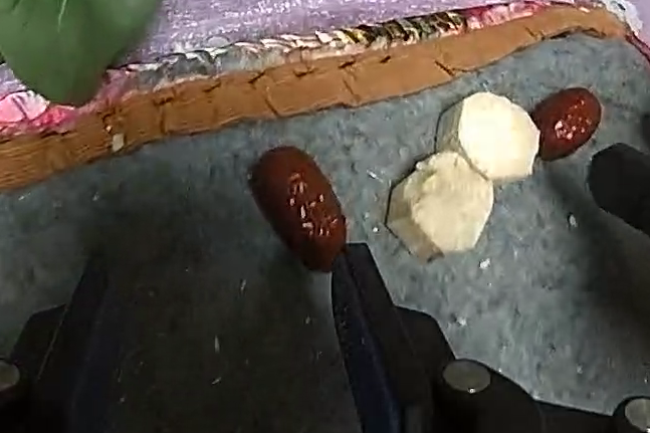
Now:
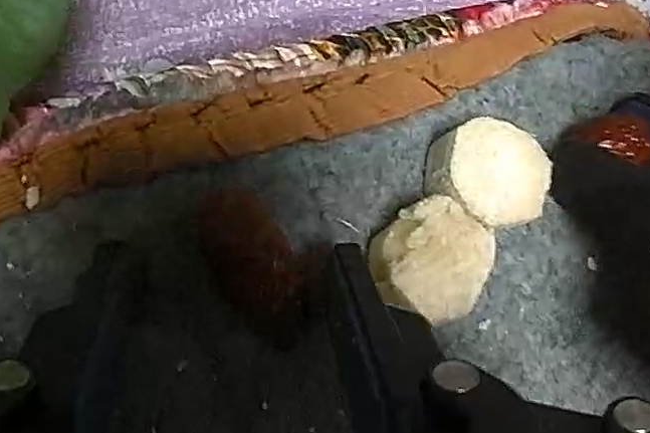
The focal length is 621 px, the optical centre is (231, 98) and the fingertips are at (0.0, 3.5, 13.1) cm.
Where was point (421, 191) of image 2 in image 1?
[433, 150]
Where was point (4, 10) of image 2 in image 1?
out of view
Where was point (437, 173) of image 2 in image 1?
[447, 135]
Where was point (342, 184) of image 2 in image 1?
[369, 143]
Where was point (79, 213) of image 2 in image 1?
[156, 157]
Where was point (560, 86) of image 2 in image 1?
[549, 73]
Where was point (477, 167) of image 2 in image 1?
[479, 131]
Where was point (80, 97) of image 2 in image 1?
[157, 64]
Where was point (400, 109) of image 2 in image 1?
[416, 85]
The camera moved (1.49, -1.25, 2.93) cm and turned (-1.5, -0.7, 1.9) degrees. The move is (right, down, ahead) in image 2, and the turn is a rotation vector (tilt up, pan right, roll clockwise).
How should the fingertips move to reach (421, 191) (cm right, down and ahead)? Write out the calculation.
Same point in image 1: (433, 150)
Lens distortion: small
Corrected for the turn = (433, 150) rotated by (1.5, 0.7, -1.9) degrees = (442, 127)
Disparity in y = 127 − 191 = -64 px
Pixels from centre = 127 − 98 = 29 px
Depth = (focal length × move down − pixels from centre × move ahead) / disparity = (621 × (-1.25) − 29 × 2.93) / (-64) = (-776.25 − 84.97) / (-64) = -861.22 / (-64) = 13.5 cm
Right of the camera ≈ 4.3 cm
Down from the camera ≈ 2.1 cm
Offset = (right, down, depth) − fingertips = (4.3, 2.1, 13.5) − (0.0, 3.5, 13.1) = (4.3, -1.4, 0.4) cm
Between the fingers? maybe
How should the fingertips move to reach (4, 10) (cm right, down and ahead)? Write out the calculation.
Same point in image 1: out of view, so can't triangulate
Estimated depth ≈ 11.2 cm
Right of the camera ≈ -4.3 cm
Down from the camera ≈ -1.7 cm
Offset = (right, down, depth) − fingertips = (-4.3, -1.7, 11.2) − (0.0, 3.5, 13.1) = (-4.3, -5.2, -1.9) cm
Between the fingers? no
